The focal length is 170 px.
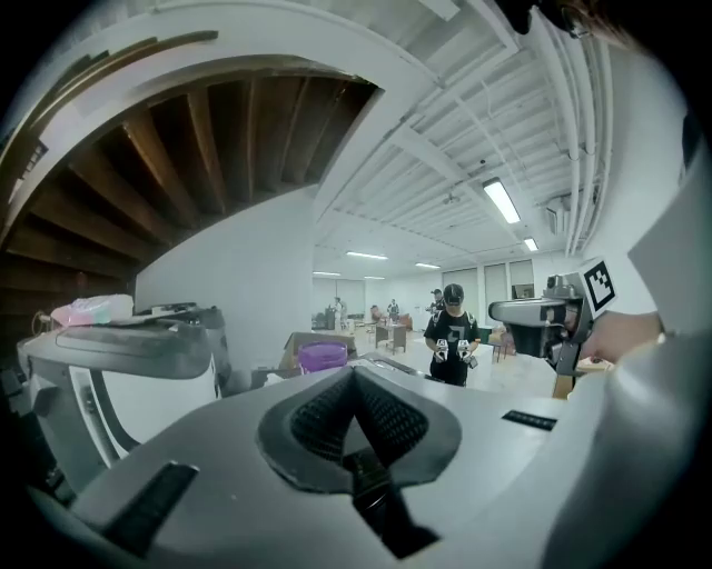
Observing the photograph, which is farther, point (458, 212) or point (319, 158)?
point (458, 212)

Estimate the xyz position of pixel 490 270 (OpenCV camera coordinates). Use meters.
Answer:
(4.106, -0.490, 4.117)

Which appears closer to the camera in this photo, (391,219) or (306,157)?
(306,157)

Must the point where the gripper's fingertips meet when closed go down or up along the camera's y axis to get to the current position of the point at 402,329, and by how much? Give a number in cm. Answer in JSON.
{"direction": "down", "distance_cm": 100.9}

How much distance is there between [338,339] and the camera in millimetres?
1323

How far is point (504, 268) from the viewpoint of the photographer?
12.424 ft

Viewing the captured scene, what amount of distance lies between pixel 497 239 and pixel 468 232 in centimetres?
90.6

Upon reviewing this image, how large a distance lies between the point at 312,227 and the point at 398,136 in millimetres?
1184

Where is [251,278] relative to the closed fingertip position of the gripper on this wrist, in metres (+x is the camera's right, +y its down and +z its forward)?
(-0.902, -0.132, 1.275)

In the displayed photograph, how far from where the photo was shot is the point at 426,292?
460.5 cm

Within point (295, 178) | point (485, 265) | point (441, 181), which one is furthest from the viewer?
point (485, 265)

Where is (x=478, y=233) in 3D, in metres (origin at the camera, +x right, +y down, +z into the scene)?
(2.649, -1.107, 2.900)

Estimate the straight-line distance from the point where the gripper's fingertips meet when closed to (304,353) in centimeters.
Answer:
43.9

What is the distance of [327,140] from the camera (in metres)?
1.14

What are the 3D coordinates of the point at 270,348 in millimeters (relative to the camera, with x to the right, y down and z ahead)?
(-751, 576, 1434)

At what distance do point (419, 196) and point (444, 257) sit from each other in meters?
2.85

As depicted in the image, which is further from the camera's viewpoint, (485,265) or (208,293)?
(485,265)

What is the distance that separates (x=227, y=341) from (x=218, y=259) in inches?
28.51

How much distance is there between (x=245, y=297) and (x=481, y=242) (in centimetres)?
456.0

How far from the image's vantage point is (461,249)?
12.662 feet

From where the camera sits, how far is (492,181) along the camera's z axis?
1119mm

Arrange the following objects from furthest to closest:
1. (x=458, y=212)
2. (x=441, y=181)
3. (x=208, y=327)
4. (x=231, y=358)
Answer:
(x=458, y=212)
(x=441, y=181)
(x=231, y=358)
(x=208, y=327)

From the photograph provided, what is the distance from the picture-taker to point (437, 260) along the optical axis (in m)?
4.38

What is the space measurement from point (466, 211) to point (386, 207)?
52.03 inches

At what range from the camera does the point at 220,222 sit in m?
1.23

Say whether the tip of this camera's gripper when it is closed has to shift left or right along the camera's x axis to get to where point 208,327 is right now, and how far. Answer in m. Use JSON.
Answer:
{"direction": "left", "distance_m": 0.886}

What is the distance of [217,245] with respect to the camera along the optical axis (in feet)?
4.01
